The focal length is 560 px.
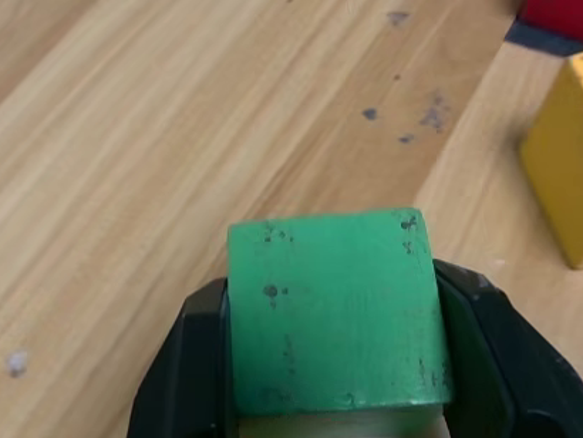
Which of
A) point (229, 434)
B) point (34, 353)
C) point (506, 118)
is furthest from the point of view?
point (506, 118)

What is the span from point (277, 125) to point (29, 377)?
0.103 m

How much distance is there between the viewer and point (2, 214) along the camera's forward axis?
6.62 inches

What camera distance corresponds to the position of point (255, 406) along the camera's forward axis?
9.8 cm

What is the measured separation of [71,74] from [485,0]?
144mm

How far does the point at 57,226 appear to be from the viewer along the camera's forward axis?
0.165m

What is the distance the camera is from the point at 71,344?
0.479 ft

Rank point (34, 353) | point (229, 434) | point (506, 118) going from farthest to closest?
point (506, 118), point (34, 353), point (229, 434)

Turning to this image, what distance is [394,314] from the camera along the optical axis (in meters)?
0.104

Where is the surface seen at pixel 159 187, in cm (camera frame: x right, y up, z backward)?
(-4.0, 1.0, -17.0)

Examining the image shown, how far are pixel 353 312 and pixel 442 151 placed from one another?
0.275 feet

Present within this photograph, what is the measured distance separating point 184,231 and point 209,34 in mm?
78

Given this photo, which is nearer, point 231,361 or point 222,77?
point 231,361

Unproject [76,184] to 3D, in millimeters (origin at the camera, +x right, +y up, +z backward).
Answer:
(-67, 11, -172)

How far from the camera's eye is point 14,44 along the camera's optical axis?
203mm

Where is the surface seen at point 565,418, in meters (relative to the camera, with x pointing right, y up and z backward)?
(0.037, -0.027, -0.077)

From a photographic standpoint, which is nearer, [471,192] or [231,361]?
[231,361]

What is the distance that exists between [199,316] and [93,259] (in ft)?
0.240

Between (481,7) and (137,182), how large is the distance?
0.129m

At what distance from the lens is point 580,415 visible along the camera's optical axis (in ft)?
0.258

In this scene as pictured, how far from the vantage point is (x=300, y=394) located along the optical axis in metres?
0.099

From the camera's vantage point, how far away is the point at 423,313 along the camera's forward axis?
104 mm

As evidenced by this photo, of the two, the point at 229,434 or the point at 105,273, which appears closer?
the point at 229,434
